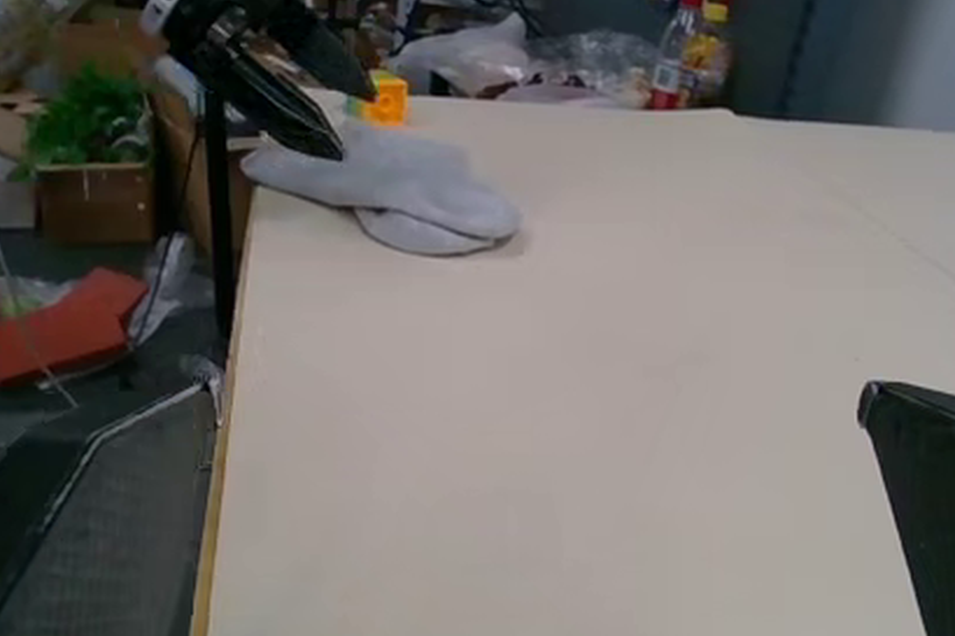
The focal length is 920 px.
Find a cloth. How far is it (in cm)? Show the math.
Location: (411, 189)
Edge pixels: (258, 153), (519, 221)
Apparent size = √((519 − 258)² + (221 − 153)²) = 270 px
Physical size ≈ 14.8 cm
Distance = focal length × physical size ÷ apparent size = 920 × 14.8 ÷ 270 = 50.4 cm
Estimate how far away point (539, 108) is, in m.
0.72
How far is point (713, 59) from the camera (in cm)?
118.3
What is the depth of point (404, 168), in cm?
50.7
